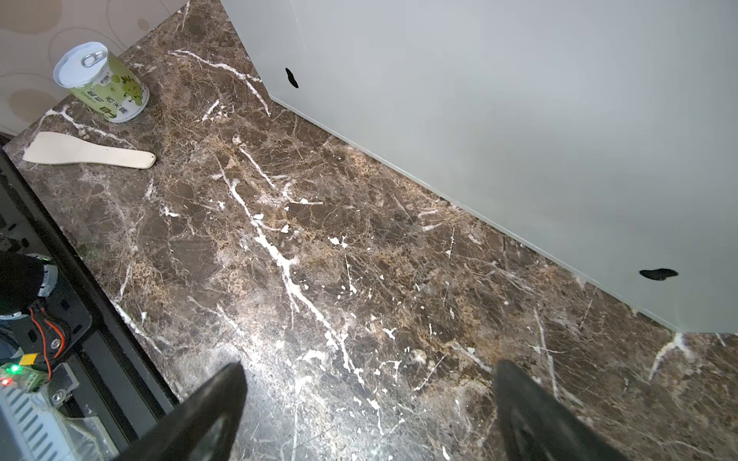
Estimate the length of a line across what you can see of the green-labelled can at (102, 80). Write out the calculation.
Physical span ≈ 7.2 cm
Endpoints: (86, 104), (118, 60)
Span in pixels = sqrt((118 - 86)^2 + (104 - 60)^2) = 54 px
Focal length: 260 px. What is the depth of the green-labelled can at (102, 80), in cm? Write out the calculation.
Depth = focal length * physical span / span in pixels = 260 * 7.2 / 54 = 34.7 cm
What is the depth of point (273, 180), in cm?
33.3
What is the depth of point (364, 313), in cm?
27.3
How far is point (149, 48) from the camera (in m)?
0.434
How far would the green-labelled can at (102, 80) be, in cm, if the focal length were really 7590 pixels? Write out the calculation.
Depth = focal length * physical span / span in pixels = 7590 * 7.2 / 54 = 1012.0 cm
